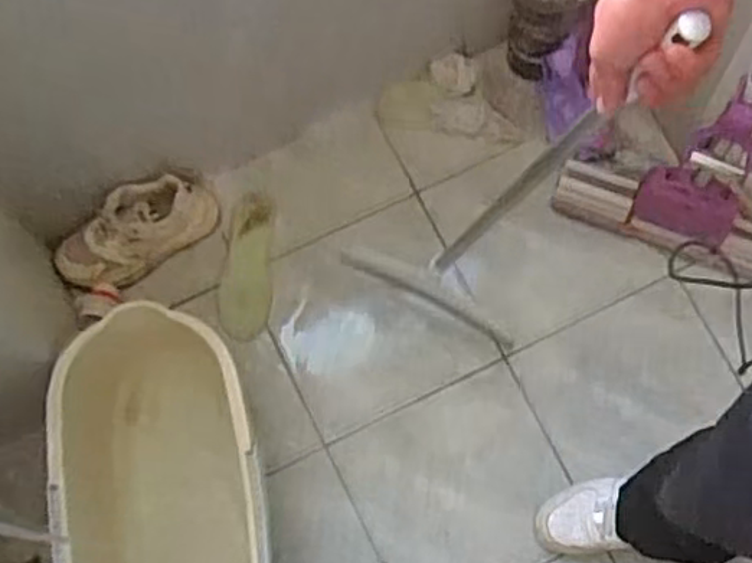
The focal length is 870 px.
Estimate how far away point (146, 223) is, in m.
1.242
